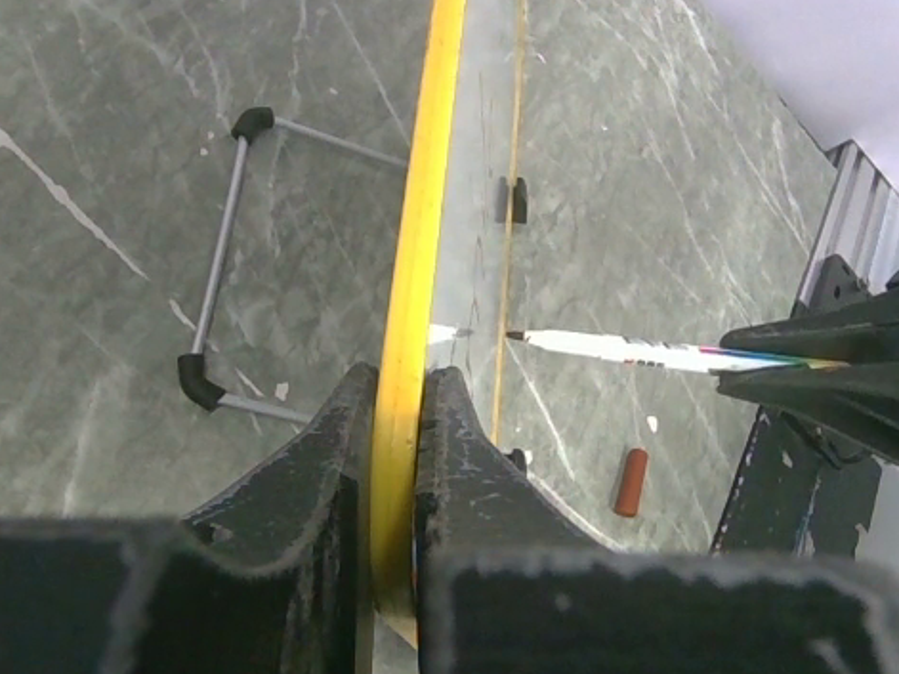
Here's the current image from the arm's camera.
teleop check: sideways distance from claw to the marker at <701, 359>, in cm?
Right 10.2 cm
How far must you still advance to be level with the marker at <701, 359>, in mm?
89 mm
